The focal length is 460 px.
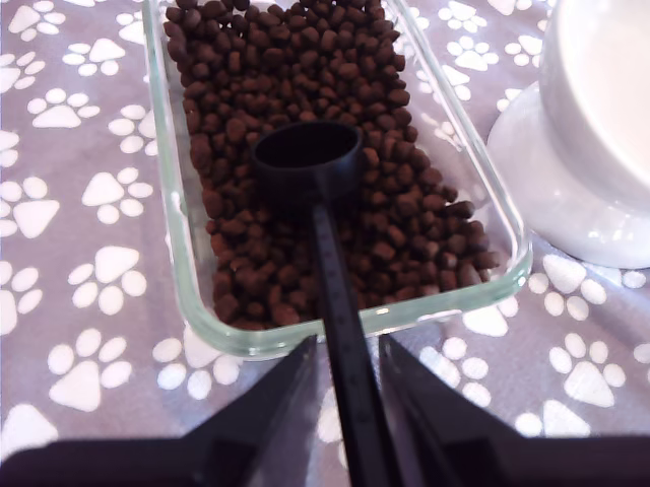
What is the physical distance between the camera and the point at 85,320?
0.19 metres

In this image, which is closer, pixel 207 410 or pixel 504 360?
pixel 207 410

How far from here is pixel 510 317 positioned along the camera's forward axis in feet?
0.69

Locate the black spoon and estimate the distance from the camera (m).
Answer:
(307,153), 0.191 m

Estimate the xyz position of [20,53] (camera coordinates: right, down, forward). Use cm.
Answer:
(-17.7, -11.2, 26.1)

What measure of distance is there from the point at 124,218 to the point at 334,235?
0.380 feet

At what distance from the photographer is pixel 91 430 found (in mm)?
171

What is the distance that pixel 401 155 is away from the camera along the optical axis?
0.20 meters

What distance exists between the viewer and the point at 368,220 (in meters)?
0.19

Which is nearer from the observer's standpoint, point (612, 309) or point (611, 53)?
point (611, 53)

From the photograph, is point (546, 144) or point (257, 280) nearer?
point (257, 280)

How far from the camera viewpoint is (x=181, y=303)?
13.9 cm

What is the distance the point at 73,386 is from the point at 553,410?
193mm

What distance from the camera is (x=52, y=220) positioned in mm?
212

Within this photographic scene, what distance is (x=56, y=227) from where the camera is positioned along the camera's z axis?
0.21m

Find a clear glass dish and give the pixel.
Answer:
(184, 304)

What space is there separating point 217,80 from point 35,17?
0.16 metres

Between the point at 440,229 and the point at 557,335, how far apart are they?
8.2 centimetres

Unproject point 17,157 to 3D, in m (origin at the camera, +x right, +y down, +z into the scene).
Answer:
(-0.154, -0.045, 0.226)

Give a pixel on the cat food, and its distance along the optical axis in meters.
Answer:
[254, 91], 0.209 meters
